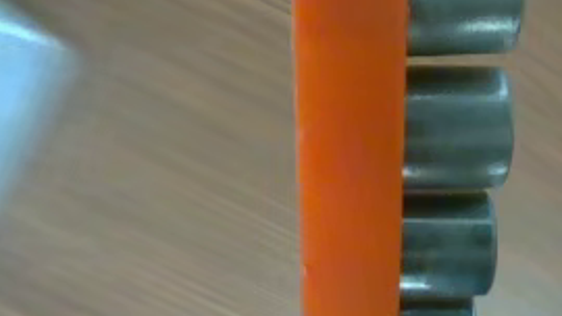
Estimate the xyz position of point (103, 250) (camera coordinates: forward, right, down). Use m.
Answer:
(0.272, -0.067, 0.035)

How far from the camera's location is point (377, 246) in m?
0.07

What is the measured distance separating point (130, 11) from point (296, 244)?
0.11 metres

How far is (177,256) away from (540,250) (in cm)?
14.2

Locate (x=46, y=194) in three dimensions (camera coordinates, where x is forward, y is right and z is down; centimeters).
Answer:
(27.1, -8.7, 1.4)

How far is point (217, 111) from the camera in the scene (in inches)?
10.29

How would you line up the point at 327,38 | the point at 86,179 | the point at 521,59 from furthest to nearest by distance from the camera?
the point at 86,179
the point at 521,59
the point at 327,38

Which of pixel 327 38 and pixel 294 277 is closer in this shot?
pixel 327 38

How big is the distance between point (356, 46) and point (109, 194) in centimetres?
21.6

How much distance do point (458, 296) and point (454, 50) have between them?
29 millimetres

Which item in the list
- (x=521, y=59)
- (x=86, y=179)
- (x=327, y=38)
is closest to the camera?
(x=327, y=38)

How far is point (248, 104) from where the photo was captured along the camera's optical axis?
26.0 centimetres

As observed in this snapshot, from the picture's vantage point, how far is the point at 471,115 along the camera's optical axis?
0.07m

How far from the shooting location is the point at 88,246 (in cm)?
27.2

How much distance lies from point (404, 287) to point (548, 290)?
207 mm

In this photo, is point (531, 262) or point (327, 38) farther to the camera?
point (531, 262)

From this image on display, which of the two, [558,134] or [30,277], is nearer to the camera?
[558,134]

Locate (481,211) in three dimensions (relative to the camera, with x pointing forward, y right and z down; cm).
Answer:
(7.6, 2.3, 0.6)

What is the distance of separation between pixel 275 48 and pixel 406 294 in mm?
189

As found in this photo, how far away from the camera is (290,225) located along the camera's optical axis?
0.26 meters

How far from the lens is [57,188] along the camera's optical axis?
0.27 metres

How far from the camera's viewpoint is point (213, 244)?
26.7 centimetres

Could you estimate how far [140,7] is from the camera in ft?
0.85
